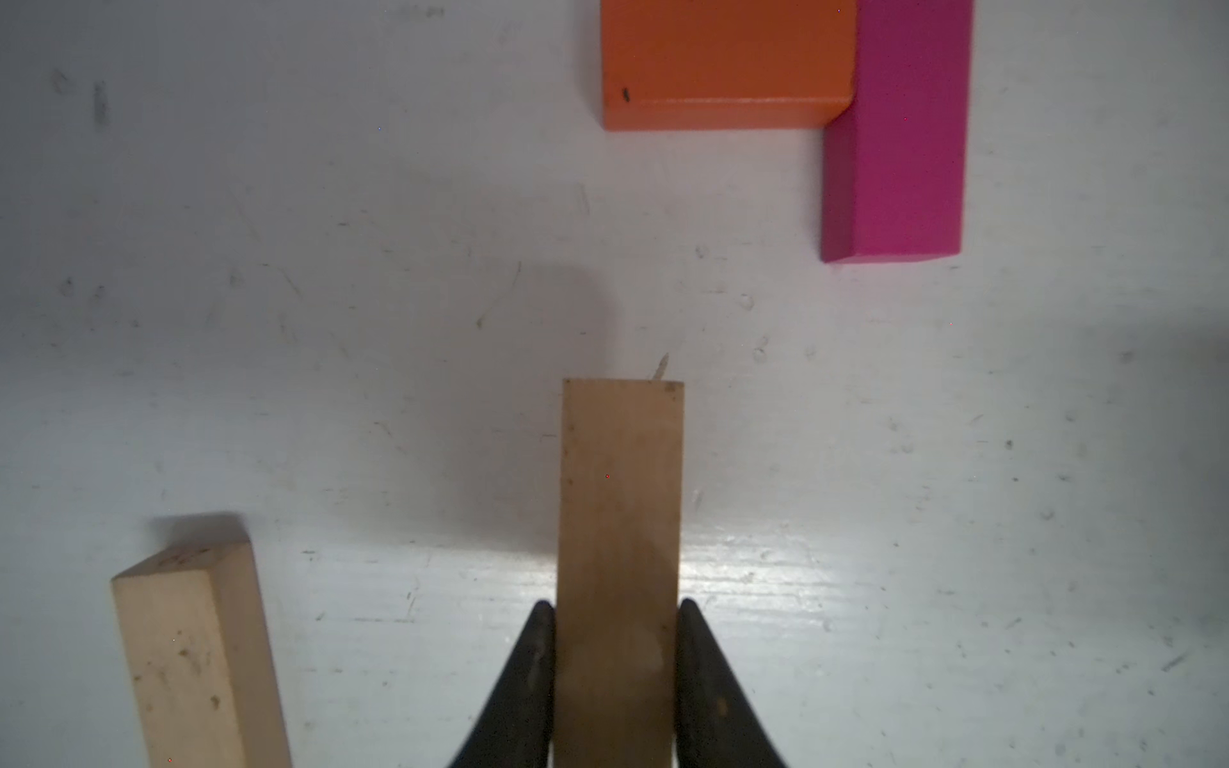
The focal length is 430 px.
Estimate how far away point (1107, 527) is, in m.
0.131
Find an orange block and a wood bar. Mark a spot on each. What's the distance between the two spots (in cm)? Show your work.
Orange block: at (724, 59), depth ≈ 10.0 cm
Wood bar: at (619, 533), depth ≈ 8.4 cm
Difference across the image ≈ 10.0 cm
Depth difference = 10.0 − 8.4 = 1.6 cm
Straight-line distance = √(difference across the image² + depth difference²) = √(10.0² + 1.6²) = 10.1 cm
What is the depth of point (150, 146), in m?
0.111
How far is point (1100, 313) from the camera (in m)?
0.124
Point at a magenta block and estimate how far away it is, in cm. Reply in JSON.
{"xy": [894, 134], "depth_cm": 10.2}
